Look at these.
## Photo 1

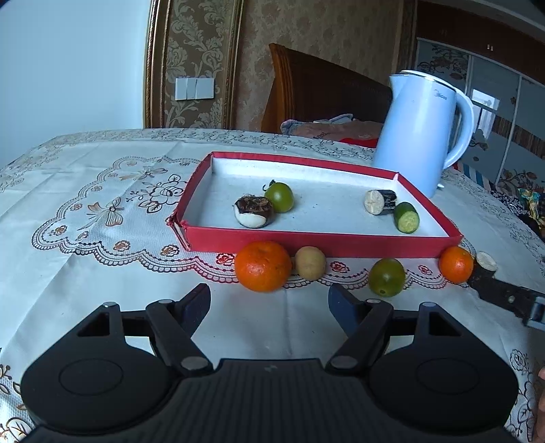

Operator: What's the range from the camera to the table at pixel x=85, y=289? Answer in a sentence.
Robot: The depth is 16.7 centimeters.
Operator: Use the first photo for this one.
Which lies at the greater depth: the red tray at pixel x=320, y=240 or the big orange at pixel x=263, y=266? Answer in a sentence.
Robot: I'd go with the red tray.
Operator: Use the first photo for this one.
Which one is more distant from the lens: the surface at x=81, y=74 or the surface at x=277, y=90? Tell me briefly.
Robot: Farther: the surface at x=277, y=90
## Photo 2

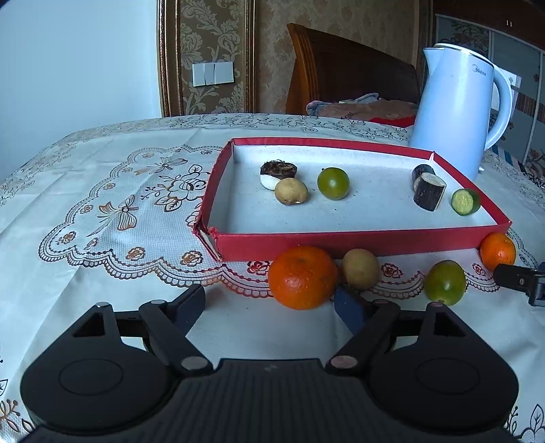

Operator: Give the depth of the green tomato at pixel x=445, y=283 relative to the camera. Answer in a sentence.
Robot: I'd say 14.5 centimeters.
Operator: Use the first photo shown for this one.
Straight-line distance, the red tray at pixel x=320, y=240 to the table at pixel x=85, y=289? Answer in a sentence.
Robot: They're about 21.0 centimeters apart.
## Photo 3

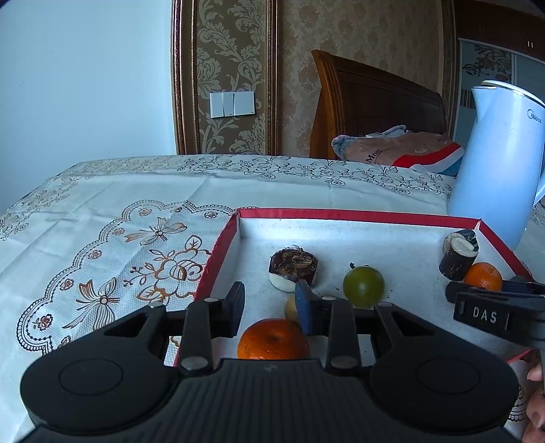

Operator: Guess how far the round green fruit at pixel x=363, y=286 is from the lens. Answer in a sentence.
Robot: Its depth is about 18.0 centimeters.
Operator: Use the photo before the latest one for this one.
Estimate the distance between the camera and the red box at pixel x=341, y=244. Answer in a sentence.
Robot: The depth is 17.8 centimeters.
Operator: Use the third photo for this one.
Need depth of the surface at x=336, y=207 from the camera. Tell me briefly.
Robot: Somewhere near 34.9 centimeters.
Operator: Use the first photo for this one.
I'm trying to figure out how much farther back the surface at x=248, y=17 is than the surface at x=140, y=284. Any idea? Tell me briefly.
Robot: Close to 71.1 centimeters.
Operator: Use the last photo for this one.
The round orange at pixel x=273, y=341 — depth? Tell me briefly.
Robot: Approximately 13.4 centimeters.
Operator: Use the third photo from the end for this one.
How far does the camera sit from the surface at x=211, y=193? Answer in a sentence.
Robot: It's 32.4 centimeters away.
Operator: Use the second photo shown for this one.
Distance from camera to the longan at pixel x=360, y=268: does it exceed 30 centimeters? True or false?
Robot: false
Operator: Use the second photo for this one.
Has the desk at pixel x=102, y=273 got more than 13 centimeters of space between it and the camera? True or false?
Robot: true
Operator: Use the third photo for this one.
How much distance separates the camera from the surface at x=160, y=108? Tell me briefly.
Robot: Approximately 71.8 centimeters.
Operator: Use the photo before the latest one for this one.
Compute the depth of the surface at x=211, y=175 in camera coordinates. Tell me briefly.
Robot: 23.5 centimeters or so.
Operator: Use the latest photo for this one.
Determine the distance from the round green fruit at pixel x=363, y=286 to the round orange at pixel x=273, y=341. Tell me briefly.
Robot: About 8.5 centimeters, straight-line.
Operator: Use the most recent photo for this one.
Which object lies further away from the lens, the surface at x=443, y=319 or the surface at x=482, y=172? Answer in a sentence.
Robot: It would be the surface at x=482, y=172.
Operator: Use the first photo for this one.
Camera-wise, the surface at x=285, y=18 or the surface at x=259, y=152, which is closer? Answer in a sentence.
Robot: The surface at x=259, y=152 is in front.
